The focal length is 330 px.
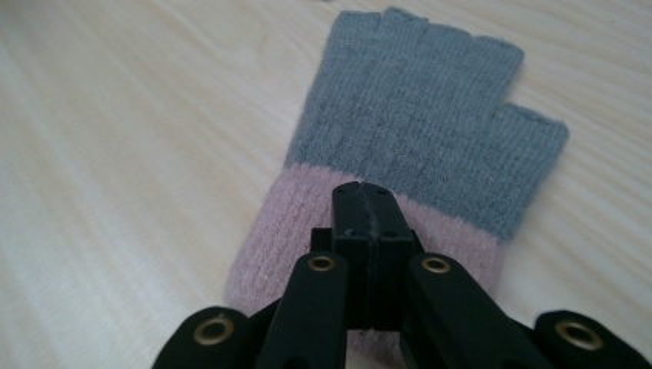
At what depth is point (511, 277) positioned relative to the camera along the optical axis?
0.119 metres

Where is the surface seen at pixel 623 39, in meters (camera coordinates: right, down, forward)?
(0.150, -0.073, 0.167)

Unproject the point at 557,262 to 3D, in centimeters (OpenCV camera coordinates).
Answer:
(8.6, 2.8, 12.2)

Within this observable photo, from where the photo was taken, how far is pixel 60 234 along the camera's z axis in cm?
13.1

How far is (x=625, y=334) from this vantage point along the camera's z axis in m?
0.111

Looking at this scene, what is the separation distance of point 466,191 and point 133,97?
15.5cm

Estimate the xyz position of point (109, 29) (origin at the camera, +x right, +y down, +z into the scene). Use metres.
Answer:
(-0.117, -0.085, 0.181)

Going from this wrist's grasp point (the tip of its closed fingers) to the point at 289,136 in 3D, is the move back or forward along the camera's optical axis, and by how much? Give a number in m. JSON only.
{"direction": "forward", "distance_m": 0.034}

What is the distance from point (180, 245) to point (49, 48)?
14.0cm

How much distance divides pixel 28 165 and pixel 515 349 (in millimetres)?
188

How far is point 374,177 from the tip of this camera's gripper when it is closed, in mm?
22

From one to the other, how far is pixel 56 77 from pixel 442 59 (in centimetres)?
19.1

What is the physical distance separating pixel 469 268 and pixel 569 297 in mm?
48

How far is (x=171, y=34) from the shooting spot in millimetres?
178

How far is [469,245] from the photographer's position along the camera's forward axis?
0.107 m

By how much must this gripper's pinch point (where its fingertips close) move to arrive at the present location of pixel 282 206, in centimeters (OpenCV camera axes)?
(-2.4, -0.1, 0.2)

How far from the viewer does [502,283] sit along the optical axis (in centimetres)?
11.6

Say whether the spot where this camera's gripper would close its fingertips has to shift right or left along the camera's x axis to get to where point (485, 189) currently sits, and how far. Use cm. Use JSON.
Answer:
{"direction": "right", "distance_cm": 4.8}

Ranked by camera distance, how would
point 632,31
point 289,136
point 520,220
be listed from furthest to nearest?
1. point 632,31
2. point 289,136
3. point 520,220

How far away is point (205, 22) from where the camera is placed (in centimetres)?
18.1

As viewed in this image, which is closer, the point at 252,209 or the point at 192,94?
the point at 252,209

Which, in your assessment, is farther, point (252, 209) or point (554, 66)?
point (554, 66)

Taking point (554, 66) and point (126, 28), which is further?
point (126, 28)

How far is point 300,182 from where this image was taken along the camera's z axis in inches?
4.82

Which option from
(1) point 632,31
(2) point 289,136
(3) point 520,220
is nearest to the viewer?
(3) point 520,220

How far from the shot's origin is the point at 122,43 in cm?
17.6

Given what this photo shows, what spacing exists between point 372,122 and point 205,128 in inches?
2.96
